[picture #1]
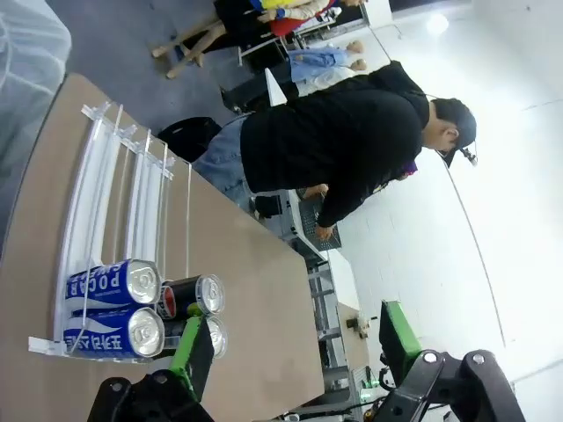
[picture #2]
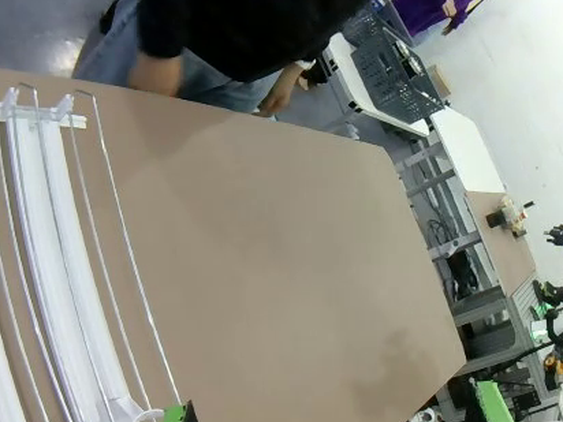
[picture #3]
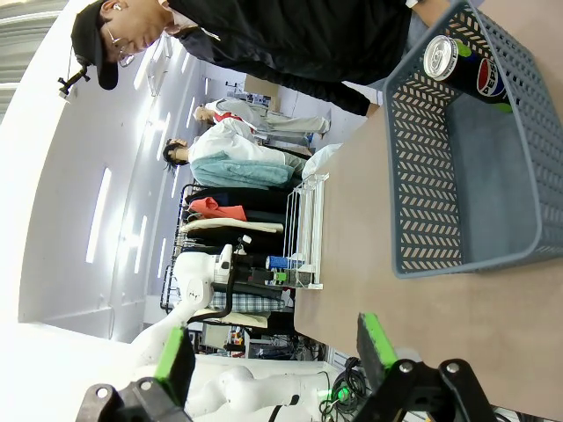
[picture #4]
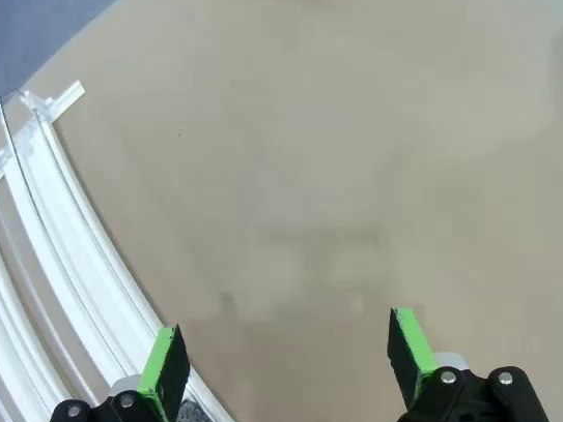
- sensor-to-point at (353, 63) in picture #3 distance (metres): 0.7
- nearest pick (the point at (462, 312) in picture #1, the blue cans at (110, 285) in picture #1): blue cans at (110, 285) in picture #1
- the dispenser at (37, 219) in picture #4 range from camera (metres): 0.3
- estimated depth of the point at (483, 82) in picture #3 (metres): 0.3
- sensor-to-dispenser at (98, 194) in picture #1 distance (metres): 0.4
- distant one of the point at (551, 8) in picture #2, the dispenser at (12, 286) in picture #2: point at (551, 8) in picture #2
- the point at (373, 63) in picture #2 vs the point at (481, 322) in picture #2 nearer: point at (373, 63) in picture #2
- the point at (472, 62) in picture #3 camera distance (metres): 0.3
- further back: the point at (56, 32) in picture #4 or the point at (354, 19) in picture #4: point at (56, 32) in picture #4
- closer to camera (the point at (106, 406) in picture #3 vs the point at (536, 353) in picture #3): point at (106, 406) in picture #3
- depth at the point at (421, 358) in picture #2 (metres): 1.0
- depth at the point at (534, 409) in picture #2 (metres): 2.4
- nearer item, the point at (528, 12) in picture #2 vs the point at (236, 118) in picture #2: point at (236, 118) in picture #2
